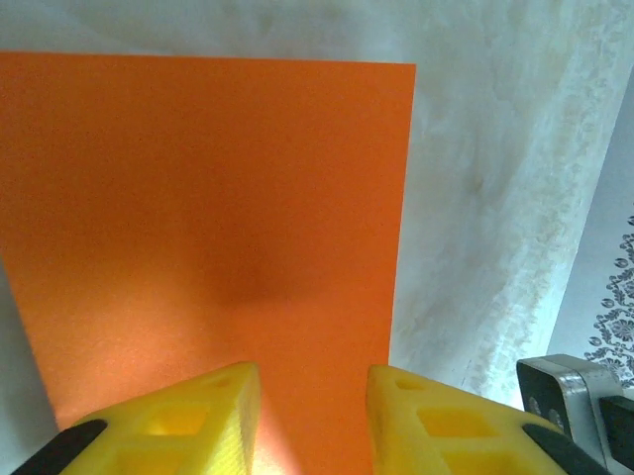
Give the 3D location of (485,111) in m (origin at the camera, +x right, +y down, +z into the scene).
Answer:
(0.089, -0.066, 0.197)

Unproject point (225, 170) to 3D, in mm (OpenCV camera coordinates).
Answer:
(-20, -17, 92)

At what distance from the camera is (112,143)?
7.6cm

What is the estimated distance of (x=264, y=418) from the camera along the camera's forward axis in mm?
126

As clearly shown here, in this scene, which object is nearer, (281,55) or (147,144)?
(147,144)

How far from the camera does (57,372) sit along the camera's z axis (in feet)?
0.264

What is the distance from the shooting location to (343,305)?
0.130 meters

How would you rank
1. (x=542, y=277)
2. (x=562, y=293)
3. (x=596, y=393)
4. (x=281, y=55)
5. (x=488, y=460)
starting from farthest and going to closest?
1. (x=562, y=293)
2. (x=542, y=277)
3. (x=596, y=393)
4. (x=281, y=55)
5. (x=488, y=460)

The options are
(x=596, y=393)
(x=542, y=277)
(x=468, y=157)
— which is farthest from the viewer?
(x=542, y=277)

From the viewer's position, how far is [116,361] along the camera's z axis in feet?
0.290

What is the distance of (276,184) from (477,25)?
134 mm

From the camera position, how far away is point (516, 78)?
0.215m

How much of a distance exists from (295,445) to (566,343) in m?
0.574

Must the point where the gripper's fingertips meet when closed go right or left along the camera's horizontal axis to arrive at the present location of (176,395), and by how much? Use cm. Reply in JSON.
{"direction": "left", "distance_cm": 2.6}

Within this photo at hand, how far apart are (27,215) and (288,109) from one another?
6.1 centimetres

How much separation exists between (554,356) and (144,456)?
19.4cm

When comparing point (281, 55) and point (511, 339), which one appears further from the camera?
point (511, 339)

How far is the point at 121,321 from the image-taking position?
0.087 metres

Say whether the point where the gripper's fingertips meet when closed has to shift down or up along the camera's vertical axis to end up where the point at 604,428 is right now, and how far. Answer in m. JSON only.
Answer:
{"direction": "down", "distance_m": 0.037}

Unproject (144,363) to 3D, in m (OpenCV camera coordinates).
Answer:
(-0.040, 0.030, 0.093)

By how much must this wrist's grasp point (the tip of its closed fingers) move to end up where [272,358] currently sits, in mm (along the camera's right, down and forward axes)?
(-12, 2, 26)

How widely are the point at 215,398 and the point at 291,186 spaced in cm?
5.6

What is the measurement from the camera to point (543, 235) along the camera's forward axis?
1.151 feet

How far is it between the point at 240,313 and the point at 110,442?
0.168 feet

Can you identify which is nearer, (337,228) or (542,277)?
(337,228)

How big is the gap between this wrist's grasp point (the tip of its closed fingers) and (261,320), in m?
0.026

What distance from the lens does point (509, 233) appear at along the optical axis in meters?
0.277
